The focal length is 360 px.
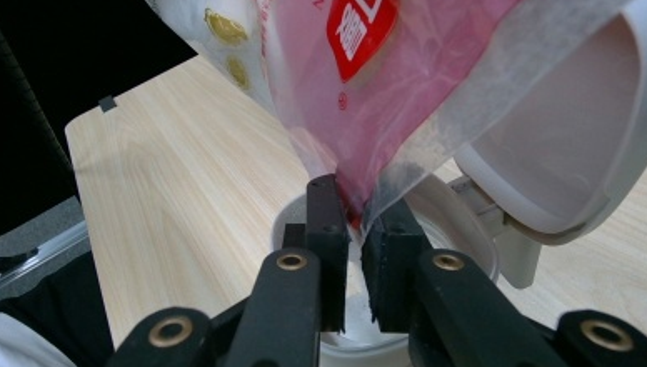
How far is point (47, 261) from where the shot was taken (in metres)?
1.178

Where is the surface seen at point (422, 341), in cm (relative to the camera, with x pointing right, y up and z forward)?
(2.0, -3.2, 7.3)

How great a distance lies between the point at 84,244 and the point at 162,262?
1146 mm

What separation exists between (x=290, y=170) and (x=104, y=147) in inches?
10.36

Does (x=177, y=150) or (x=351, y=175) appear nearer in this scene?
(x=351, y=175)

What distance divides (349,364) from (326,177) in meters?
0.057

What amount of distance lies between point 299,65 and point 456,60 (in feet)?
0.178

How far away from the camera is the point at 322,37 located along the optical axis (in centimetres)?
9.2

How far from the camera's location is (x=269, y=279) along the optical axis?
6.6cm

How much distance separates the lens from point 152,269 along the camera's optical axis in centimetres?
28.4

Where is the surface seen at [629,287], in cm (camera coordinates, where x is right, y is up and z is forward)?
(16.7, -5.7, 20.0)

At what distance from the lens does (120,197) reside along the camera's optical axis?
357mm

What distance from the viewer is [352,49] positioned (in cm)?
8.5

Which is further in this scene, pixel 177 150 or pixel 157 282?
pixel 177 150

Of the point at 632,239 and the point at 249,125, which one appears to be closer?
the point at 632,239

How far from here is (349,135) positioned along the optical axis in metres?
0.095

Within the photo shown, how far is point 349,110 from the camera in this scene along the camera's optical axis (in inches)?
3.65

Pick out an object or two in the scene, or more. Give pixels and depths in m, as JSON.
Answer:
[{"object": "lid", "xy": [581, 140], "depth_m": 0.094}, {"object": "bag", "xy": [397, 82], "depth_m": 0.078}]
